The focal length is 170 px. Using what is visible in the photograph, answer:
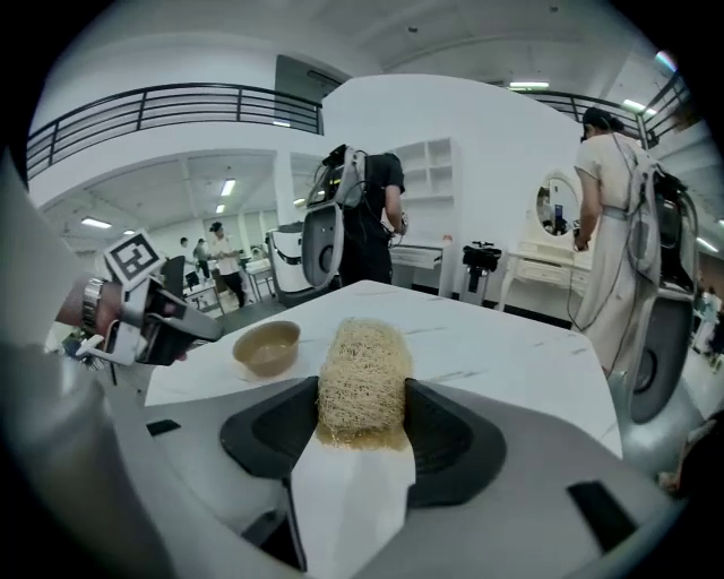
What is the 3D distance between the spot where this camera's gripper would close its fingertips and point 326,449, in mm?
117

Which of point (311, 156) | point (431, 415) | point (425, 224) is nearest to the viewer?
point (431, 415)

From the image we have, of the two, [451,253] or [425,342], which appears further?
[451,253]

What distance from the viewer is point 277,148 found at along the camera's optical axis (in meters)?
2.038

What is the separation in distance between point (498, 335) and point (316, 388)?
1.151ft

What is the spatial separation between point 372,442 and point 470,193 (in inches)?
85.87

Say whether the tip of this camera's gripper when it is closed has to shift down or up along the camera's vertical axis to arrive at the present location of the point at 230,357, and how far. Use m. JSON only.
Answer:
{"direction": "down", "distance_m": 0.075}

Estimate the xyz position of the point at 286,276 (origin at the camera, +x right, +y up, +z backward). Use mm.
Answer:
(-935, 220, -2022)

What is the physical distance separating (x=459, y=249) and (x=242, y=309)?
3.130 metres

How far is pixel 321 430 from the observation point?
8.2 cm

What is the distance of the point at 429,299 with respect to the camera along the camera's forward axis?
456 mm

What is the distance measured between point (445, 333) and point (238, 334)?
18.46 inches

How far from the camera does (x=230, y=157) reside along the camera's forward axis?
1.824m

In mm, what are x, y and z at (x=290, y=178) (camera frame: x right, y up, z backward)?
(-1175, 1910, -2369)

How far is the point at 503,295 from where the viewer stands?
1312mm

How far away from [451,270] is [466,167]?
116.2 centimetres

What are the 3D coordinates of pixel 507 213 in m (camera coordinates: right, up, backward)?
(1.503, 0.837, -1.346)

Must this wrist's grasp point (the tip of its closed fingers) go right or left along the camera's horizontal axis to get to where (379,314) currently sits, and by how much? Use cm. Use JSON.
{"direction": "right", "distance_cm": 4.9}

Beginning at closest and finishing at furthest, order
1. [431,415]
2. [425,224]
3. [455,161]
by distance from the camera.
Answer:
[431,415] < [455,161] < [425,224]

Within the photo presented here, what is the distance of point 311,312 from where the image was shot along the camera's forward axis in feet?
1.441

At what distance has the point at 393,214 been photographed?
897mm

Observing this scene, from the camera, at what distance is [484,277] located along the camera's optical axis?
1.432 meters

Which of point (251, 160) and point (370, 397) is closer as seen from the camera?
point (370, 397)

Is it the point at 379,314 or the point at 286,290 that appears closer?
the point at 379,314

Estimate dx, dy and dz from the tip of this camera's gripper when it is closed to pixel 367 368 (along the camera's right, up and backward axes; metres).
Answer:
(0.010, 0.010, 0.012)

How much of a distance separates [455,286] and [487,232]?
72.8cm

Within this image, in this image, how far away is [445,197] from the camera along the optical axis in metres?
1.605
